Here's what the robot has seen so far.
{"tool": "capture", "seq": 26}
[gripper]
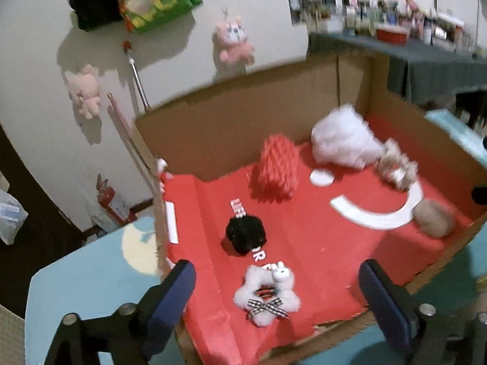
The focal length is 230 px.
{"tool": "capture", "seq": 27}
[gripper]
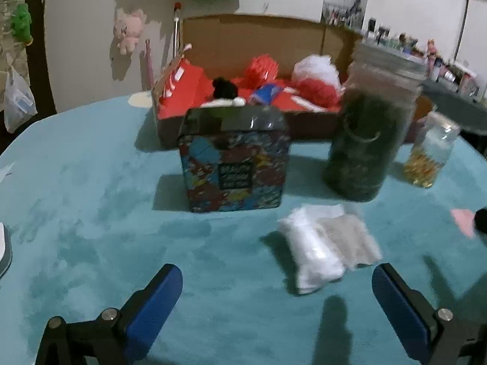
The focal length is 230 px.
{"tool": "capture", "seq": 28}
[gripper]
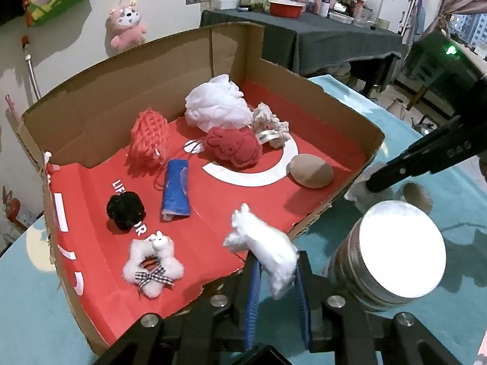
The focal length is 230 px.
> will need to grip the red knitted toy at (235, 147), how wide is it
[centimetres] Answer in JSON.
{"result_cm": 4.9}
